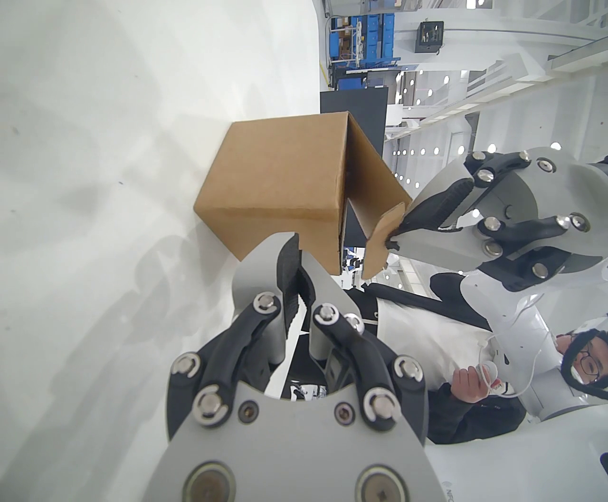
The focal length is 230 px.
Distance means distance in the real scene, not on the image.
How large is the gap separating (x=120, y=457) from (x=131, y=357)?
0.136ft

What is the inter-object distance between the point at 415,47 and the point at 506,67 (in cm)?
212.5

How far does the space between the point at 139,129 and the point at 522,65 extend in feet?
24.69

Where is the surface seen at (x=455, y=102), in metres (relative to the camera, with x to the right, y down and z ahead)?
(4.099, -3.898, 5.534)

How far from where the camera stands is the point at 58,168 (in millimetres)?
64

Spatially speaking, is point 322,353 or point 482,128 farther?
point 482,128

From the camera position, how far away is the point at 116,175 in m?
0.08

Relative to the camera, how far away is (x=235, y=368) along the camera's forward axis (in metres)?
0.07

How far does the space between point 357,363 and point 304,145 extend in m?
0.12

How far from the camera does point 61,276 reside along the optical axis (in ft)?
0.22

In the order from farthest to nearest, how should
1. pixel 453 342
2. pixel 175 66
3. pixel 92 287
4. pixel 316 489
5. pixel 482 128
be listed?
pixel 482 128, pixel 453 342, pixel 175 66, pixel 92 287, pixel 316 489

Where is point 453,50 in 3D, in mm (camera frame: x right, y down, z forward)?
(3709, -4829, 4906)

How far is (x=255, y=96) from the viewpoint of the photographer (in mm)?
198

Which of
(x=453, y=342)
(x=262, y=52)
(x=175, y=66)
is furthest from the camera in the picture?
(x=453, y=342)

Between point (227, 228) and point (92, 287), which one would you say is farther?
point (227, 228)

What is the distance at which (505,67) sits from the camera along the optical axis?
14.743 feet

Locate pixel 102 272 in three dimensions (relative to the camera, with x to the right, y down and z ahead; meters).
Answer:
(-0.071, 0.007, 0.080)

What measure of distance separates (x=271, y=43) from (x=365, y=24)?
7.28m

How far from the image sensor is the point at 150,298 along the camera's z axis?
0.10 m

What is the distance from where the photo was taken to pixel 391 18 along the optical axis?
4881 mm

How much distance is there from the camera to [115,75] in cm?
7.8

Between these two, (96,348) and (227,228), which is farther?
(227,228)
